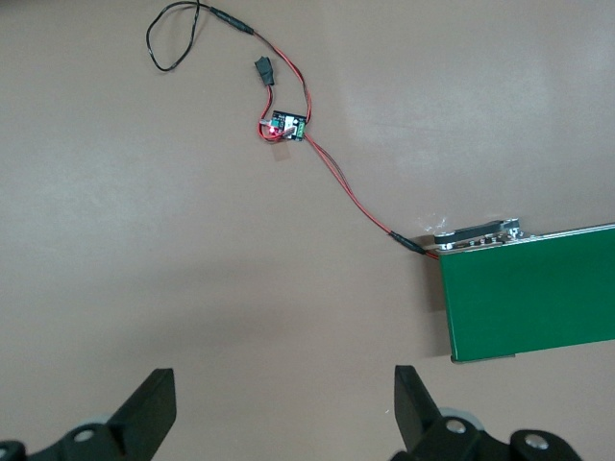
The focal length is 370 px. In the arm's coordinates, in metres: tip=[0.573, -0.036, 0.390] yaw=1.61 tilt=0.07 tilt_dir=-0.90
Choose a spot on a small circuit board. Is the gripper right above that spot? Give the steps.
Small circuit board: at (282, 122)
Where the gripper would land: (319, 241)
Offset right in the picture ≈ -0.049 m
Offset up in the picture ≈ 0.173 m
Picture right, in the arm's axes = (cos(yaw), sin(yaw)) = (cos(1.61), sin(1.61)) = (-0.039, 0.999)
Picture up, in the arm's axes = (-sin(yaw), cos(yaw)) = (-0.999, -0.039)
Move = offset right * picture right + offset up * picture up = -0.049 * (-0.039, 0.999) + 0.173 * (-0.999, -0.039) = (-0.171, -0.056) m
New position = tip + move = (0.573, -0.036) + (-0.171, -0.056) = (0.402, -0.092) m
Distance to move = sqrt((-0.171)^2 + (-0.056)^2) = 0.180 m
Lined up (within 0.02 m)? 0.180 >= 0.02, so no
